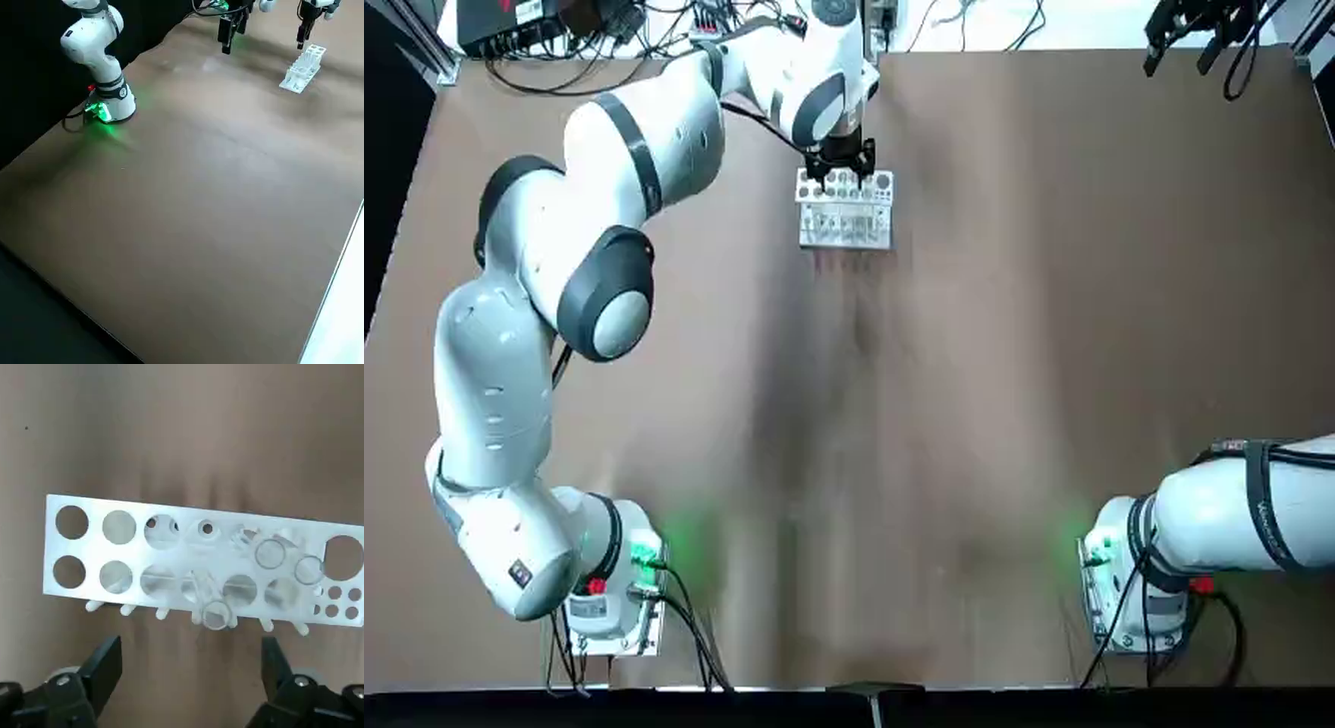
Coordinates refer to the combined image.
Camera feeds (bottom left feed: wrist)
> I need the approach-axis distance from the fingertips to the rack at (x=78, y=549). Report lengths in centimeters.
4 cm
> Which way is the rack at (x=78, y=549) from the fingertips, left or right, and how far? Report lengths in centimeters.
Left by 8 cm
